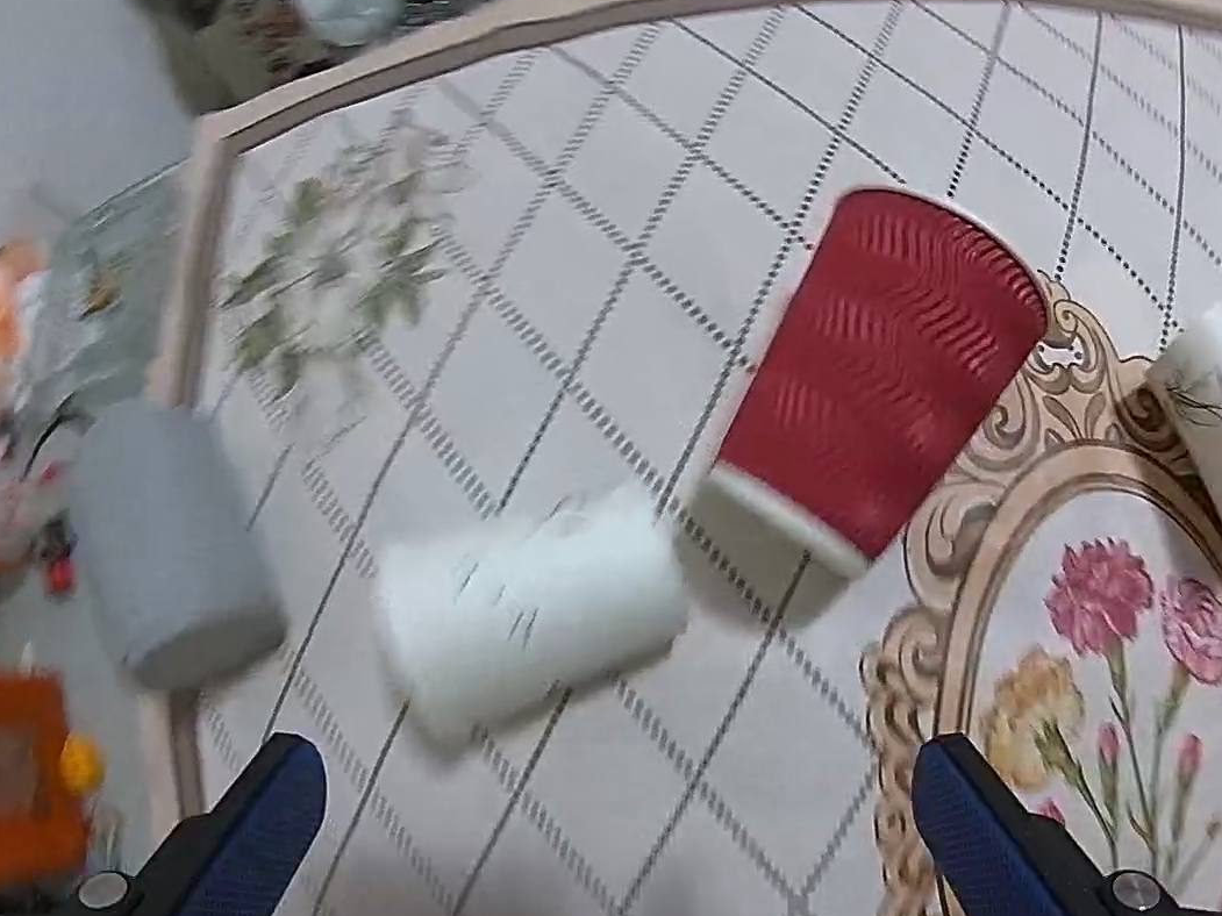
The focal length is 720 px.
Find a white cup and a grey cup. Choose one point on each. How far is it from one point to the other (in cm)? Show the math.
White cup: at (528, 607), depth ≈ 21.3 cm
Grey cup: at (168, 549), depth ≈ 23.9 cm
Offset in the image plane ≈ 14.8 cm
Depth offset = 23.9 - 21.3 = 2.6 cm
Straight-line distance = √(offset in the image plane² + depth offset²) = √(14.8² + 2.6²) = 15.0 cm
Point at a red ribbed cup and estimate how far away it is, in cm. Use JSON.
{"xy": [877, 380], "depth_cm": 19.7}
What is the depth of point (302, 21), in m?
0.656
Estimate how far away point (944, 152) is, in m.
0.272
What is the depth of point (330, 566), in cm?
29.8
